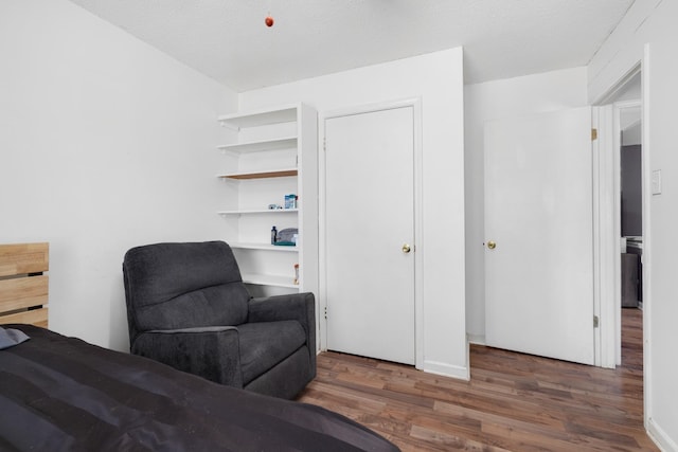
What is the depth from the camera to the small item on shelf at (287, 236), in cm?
282.8
